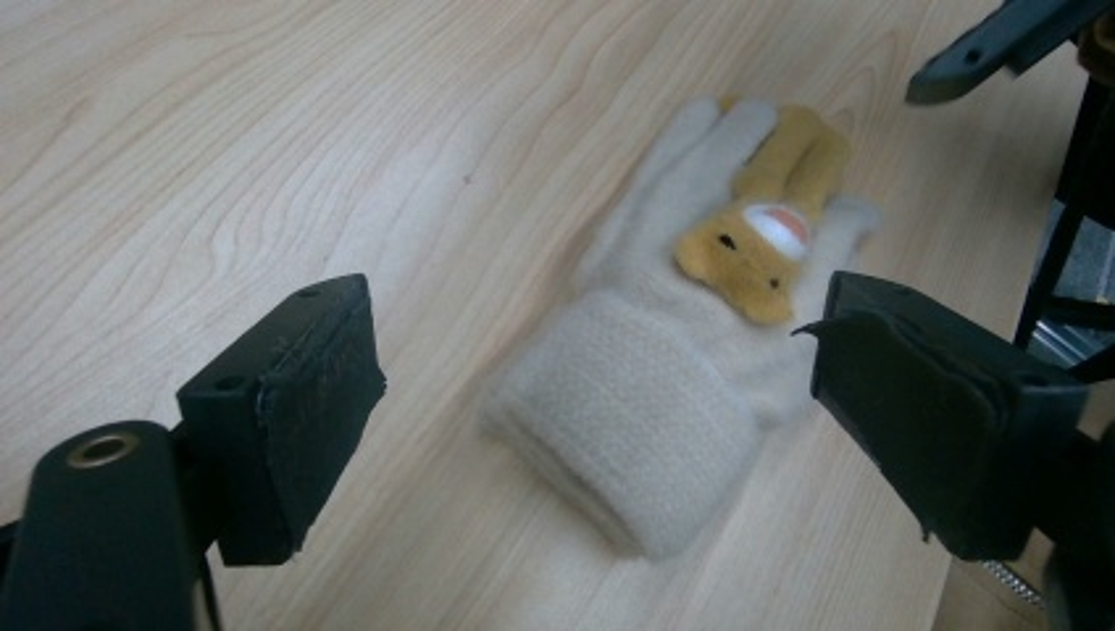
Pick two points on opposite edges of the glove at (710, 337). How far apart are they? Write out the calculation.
True size ≈ 9.2 cm
Opposite edges: (588, 253), (808, 406)
Size in pixels = √((808 - 588)² + (406 - 253)²) = 268 px
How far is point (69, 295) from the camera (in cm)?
17.8
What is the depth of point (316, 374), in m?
0.080
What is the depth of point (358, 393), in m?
0.094
